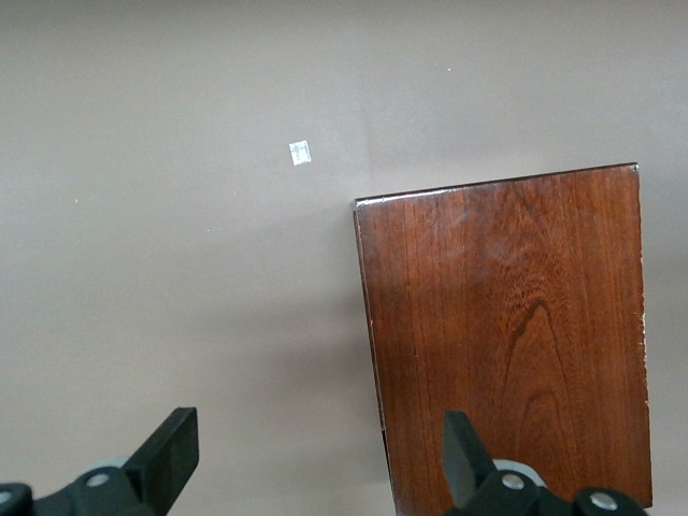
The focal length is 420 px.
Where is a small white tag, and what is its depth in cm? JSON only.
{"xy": [300, 154], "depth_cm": 56.0}
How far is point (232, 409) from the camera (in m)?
0.60
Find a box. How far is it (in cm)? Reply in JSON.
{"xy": [516, 333], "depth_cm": 38.6}
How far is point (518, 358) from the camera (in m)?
0.39
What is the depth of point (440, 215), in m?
0.37
